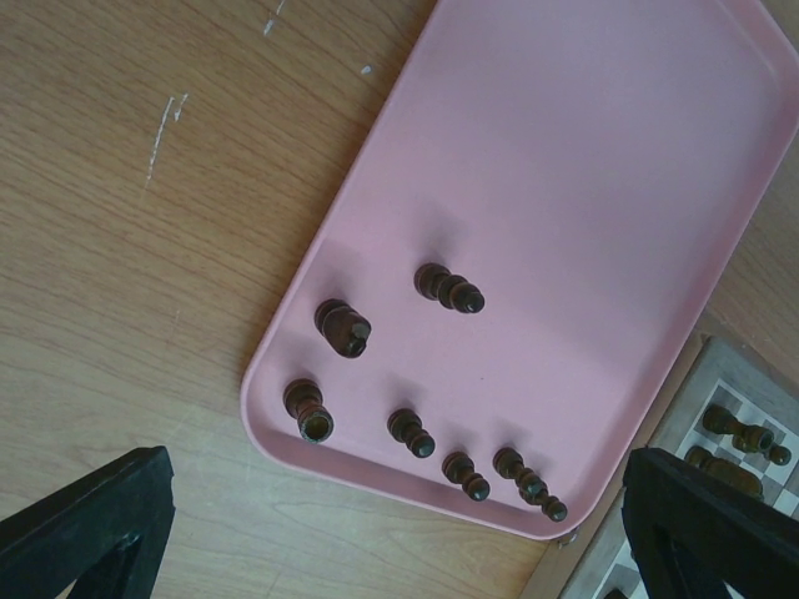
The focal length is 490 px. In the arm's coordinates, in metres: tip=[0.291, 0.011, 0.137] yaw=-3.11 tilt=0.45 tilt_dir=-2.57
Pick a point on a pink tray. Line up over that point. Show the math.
Pink tray: at (578, 152)
Spot straight below the gripper: (287, 329)
Gap right in the image ~ 0.146 m
Gap up in the image ~ 0.076 m
Image right, in the arm's axes = (cos(yaw), sin(yaw)) = (cos(-3.11), sin(-3.11)) = (-1.000, -0.032)
Image up, in the arm's axes = (-sin(yaw), cos(yaw)) = (0.032, -1.000)
Move = gap right * image right + gap up * image up = 0.146 * (-1.000, -0.032) + 0.076 * (0.032, -1.000) = (-0.144, -0.081) m
Goal = tip + move = (0.291, 0.011) + (-0.144, -0.081) = (0.147, -0.070) m
Distance to move = sqrt((-0.144)**2 + (-0.081)**2) = 0.165 m
Lined up to begin with (within 0.02 m)? 0.165 >= 0.02, so no
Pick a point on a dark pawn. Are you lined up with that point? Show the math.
Dark pawn: at (406, 429)
Spot straight below the gripper: (287, 329)
Gap right in the image ~ 0.050 m
Gap up in the image ~ -0.051 m
Image right, in the arm's axes = (cos(yaw), sin(yaw)) = (cos(-3.11), sin(-3.11)) = (-1.000, -0.032)
Image up, in the arm's axes = (-sin(yaw), cos(yaw)) = (0.032, -1.000)
Move = gap right * image right + gap up * image up = 0.050 * (-1.000, -0.032) + (-0.051) * (0.032, -1.000) = (-0.052, 0.049) m
Goal = tip + move = (0.291, 0.011) + (-0.052, 0.049) = (0.239, 0.060) m
Distance to move = sqrt((-0.052)**2 + 0.049**2) = 0.071 m
Lined up (within 0.02 m)? 0.071 >= 0.02, so no
